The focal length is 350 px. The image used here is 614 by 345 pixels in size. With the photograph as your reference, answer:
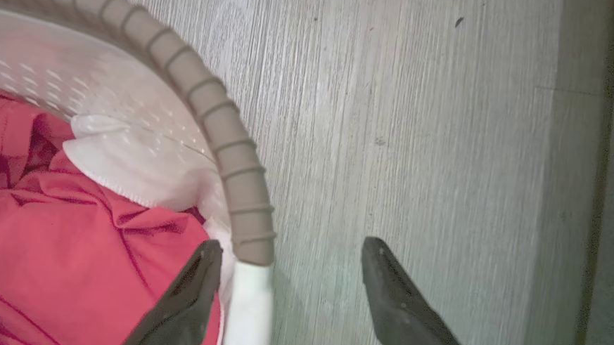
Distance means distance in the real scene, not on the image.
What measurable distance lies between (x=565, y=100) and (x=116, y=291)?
0.293 metres

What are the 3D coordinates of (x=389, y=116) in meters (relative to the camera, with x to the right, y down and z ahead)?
(0.056, -0.038, 0.240)

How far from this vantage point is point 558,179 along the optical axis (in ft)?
0.742

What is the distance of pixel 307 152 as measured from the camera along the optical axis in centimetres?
23.9

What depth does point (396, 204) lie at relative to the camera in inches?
9.13

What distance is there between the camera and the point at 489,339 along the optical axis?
21.6cm

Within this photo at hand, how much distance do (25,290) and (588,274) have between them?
0.328 meters

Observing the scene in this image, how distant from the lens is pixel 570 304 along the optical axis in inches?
8.42

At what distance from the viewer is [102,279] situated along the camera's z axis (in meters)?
0.168

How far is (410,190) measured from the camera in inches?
9.17

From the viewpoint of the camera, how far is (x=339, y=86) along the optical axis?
0.803ft

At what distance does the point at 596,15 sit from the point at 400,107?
0.146m

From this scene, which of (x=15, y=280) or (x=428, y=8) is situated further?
(x=428, y=8)

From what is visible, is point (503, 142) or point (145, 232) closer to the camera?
point (145, 232)

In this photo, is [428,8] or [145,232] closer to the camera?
[145,232]

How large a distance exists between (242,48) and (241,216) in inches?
7.35

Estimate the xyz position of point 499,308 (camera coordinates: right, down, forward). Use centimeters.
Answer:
(12.1, 8.6, 21.9)

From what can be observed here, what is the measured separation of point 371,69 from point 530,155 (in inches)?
4.62

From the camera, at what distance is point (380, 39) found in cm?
24.8

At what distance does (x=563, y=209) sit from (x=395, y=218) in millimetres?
104

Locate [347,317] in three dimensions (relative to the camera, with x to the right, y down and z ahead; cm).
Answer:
(2.6, 9.5, 22.2)
